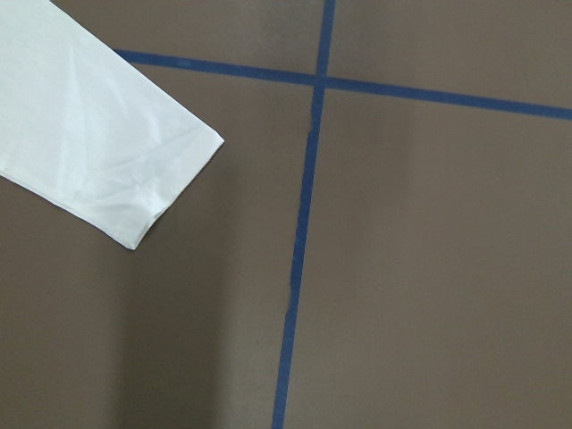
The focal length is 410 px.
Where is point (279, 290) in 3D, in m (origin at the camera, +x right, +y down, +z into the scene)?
(-0.007, 0.068, 0.360)

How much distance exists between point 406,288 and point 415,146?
0.126m

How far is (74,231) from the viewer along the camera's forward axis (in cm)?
35.8

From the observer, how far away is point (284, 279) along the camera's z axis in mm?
361

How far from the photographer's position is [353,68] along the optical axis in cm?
36.7

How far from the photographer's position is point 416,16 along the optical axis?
37.0 cm

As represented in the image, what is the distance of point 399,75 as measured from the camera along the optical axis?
14.49 inches

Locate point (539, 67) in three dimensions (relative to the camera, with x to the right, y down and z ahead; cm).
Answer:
(22.7, -13.2, 37.1)

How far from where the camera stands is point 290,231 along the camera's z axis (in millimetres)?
362

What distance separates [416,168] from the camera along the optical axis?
14.42 inches

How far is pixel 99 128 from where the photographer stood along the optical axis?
1.183 ft

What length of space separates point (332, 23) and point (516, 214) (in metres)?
0.236

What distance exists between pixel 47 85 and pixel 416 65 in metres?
0.325

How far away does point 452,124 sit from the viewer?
14.49 inches

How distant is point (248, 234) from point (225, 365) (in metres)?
0.115

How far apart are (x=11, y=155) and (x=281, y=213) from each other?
24.1 centimetres

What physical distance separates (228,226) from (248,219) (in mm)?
18

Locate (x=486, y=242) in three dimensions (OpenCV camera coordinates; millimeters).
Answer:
(177, 26, 366)
